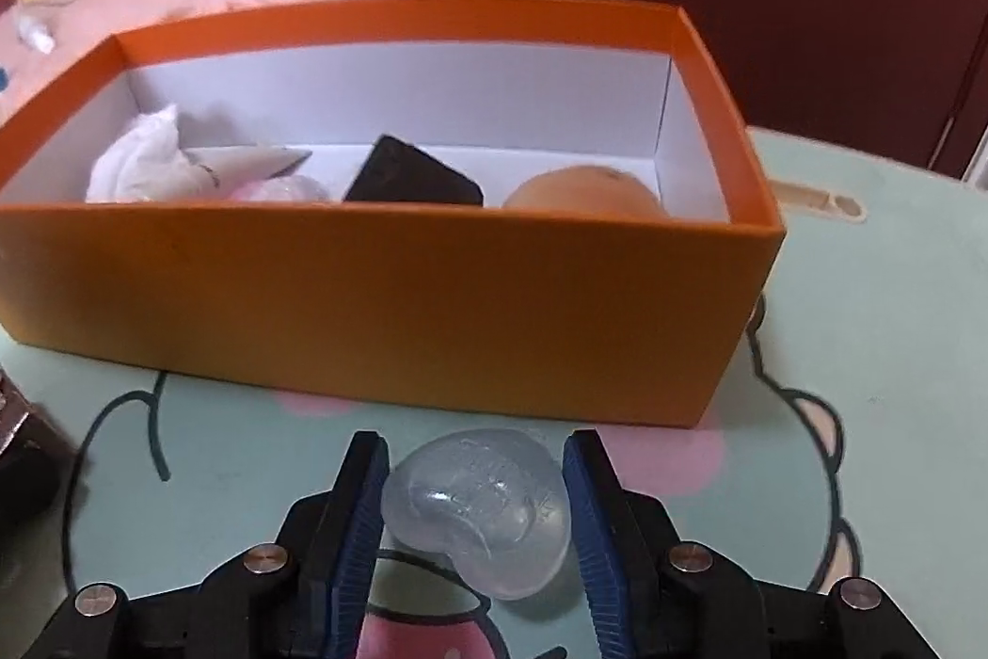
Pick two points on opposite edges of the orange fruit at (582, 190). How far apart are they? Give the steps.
Real size ~ 4.3 cm
Endpoints: (519, 186), (656, 195)
Size in pixels = sqrt((656 - 519)**2 + (195 - 186)**2) = 137 px
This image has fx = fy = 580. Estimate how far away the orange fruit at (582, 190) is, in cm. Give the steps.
Distance = focal length * real size / size in pixels = 580 * 4.3 / 137 = 18.2 cm
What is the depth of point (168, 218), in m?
0.110
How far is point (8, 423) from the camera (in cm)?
11.7
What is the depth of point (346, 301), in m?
0.123
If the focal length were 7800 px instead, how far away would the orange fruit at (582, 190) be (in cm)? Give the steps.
Distance = focal length * real size / size in pixels = 7800 * 4.3 / 137 = 244.8 cm
